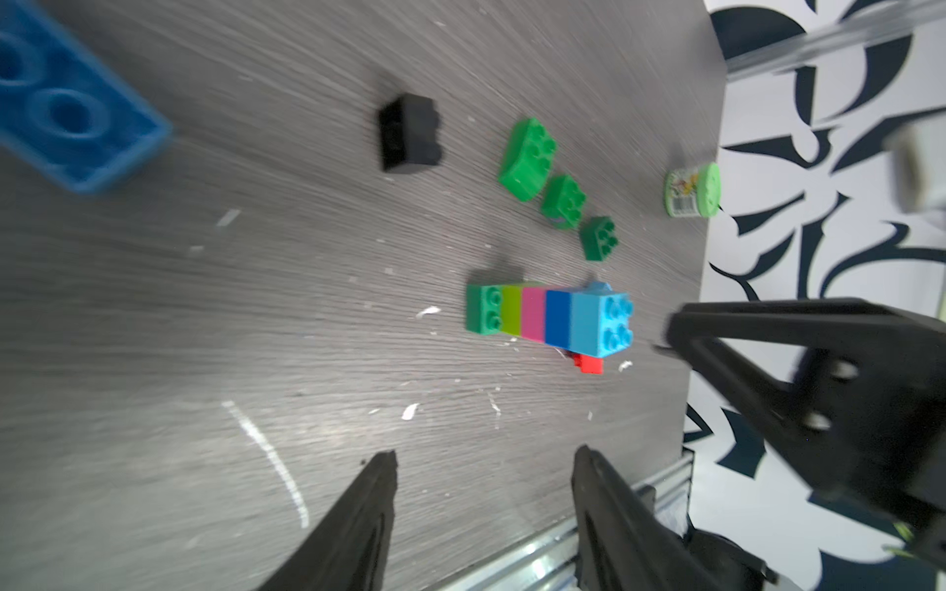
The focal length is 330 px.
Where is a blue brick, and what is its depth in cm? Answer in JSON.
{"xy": [599, 335], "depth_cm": 17.7}
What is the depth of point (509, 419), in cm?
27.7
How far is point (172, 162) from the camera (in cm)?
13.0
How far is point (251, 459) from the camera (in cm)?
15.4
